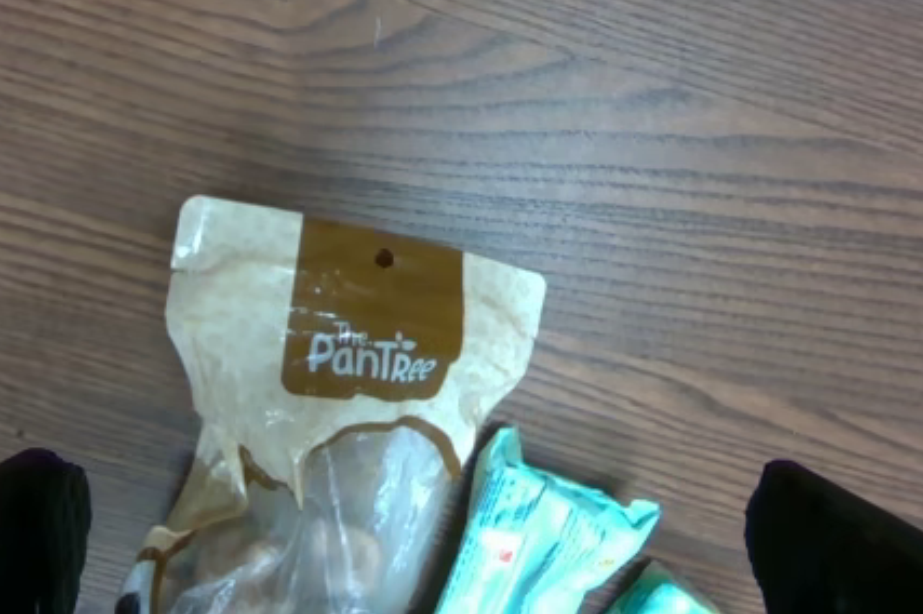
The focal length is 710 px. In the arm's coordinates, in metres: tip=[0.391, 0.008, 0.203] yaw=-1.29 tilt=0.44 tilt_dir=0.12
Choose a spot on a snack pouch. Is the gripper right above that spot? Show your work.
Snack pouch: at (353, 329)
Spot straight below the gripper: (375, 329)
Offset right in the picture ≈ -0.008 m
Offset up in the picture ≈ 0.000 m
Picture right, in the arm's axes = (cos(yaw), sin(yaw)) = (cos(-1.29), sin(-1.29)) = (0.277, -0.961)
Picture up, in the arm's axes = (-sin(yaw), cos(yaw)) = (0.961, 0.277)
Move = offset right · picture right + offset up · picture up = -0.008 · (0.277, -0.961) + 0.000 · (0.961, 0.277) = (-0.002, 0.008) m
Target = tip + move = (0.391, 0.008) + (-0.002, 0.008) = (0.389, 0.016) m
Distance to move = √((-0.002)² + 0.008²) = 0.008 m
Lined up (within 0.02 m)? 0.008 < 0.02, so yes
